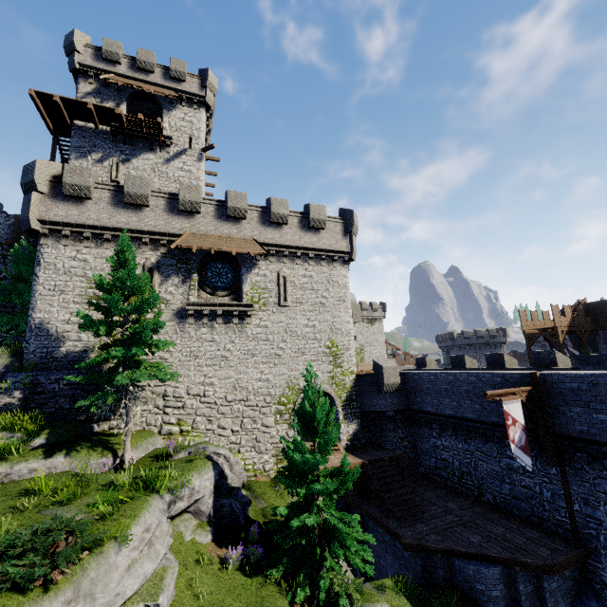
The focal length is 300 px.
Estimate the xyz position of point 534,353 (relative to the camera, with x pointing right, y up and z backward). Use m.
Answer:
(13.74, -2.96, -18.06)

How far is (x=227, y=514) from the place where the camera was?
12523mm

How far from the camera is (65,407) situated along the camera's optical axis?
1512cm

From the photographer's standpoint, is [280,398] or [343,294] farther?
[343,294]

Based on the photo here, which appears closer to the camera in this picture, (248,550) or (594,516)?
(248,550)

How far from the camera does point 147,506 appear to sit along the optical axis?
9.35 metres

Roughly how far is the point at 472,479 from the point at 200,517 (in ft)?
49.0

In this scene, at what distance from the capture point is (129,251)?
49.2 feet

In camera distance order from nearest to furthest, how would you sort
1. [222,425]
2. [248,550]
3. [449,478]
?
[248,550]
[222,425]
[449,478]

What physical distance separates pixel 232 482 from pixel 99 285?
11.1 metres

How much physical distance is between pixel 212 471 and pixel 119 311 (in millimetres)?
8089

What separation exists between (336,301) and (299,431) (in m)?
12.4

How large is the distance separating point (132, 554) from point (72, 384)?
10549 millimetres

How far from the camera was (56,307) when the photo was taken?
1642 cm

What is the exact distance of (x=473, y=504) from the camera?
650 inches

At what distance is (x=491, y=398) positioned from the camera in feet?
42.3

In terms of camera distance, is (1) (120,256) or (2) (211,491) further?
(1) (120,256)

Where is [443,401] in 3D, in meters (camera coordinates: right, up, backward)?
(8.71, -6.11, -18.91)

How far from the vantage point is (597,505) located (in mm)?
12242

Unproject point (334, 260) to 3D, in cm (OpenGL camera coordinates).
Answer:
(237, 332, -2336)

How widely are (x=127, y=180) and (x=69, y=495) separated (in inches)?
641

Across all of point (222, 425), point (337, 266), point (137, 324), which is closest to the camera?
point (137, 324)

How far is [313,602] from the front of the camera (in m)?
10.7
